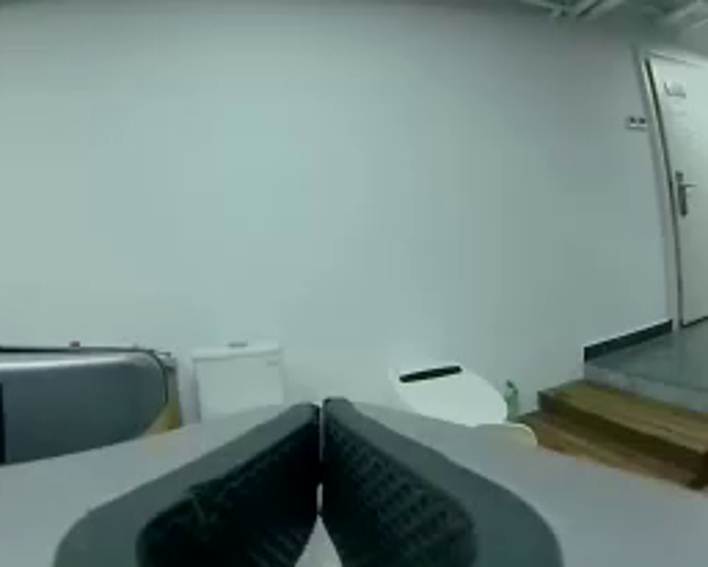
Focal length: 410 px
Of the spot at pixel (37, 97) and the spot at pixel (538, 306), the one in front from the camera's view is the spot at pixel (37, 97).
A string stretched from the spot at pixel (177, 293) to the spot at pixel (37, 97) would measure 4.0 ft.
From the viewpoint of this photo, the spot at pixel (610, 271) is 8.5 ft away.
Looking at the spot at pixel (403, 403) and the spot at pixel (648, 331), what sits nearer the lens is the spot at pixel (403, 403).
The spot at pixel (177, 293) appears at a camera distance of 6.1 ft.
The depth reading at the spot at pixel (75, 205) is 5.6 ft.
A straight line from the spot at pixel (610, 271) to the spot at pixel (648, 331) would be 2.0 ft long.
